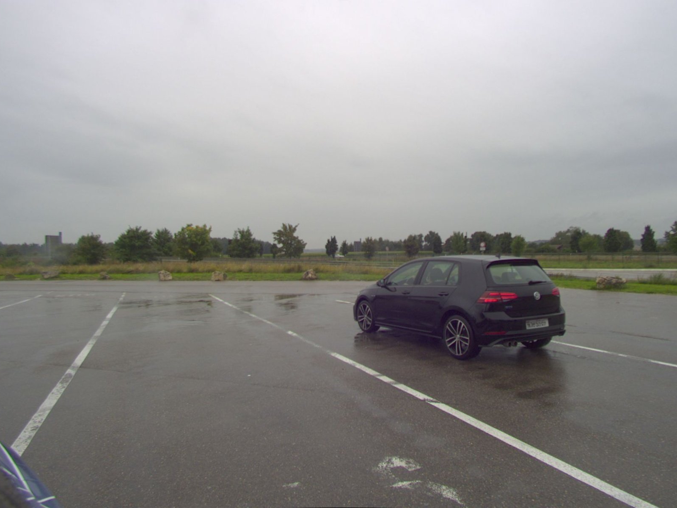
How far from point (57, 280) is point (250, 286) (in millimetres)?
19066

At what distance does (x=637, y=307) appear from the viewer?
10.3 m

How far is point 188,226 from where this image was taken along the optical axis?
63.0 metres

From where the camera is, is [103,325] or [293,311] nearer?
[103,325]

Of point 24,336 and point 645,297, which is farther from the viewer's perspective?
point 645,297

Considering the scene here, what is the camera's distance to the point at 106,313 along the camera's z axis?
12691 mm

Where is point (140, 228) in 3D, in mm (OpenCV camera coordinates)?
(-36282, -4469, 78186)

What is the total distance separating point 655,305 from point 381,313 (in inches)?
294

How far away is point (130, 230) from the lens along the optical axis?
77.0m

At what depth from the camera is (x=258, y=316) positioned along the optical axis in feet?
36.6

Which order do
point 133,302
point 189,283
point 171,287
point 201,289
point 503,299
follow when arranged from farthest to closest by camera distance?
1. point 189,283
2. point 171,287
3. point 201,289
4. point 133,302
5. point 503,299

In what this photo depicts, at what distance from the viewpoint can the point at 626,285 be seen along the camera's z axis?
14.6 m

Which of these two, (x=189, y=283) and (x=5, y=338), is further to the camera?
(x=189, y=283)

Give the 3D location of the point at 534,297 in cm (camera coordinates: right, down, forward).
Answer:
(251, 54, 537)

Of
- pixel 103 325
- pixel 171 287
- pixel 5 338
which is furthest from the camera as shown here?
pixel 171 287

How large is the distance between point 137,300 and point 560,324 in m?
16.3

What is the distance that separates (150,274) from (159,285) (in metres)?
7.67

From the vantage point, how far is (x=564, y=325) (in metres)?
5.41

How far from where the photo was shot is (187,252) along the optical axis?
61902 millimetres

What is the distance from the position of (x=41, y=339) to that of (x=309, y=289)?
13.0m

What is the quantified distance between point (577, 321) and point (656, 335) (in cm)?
280

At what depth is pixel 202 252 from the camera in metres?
63.3

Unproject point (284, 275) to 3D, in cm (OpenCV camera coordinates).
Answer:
(-360, 137, 2828)
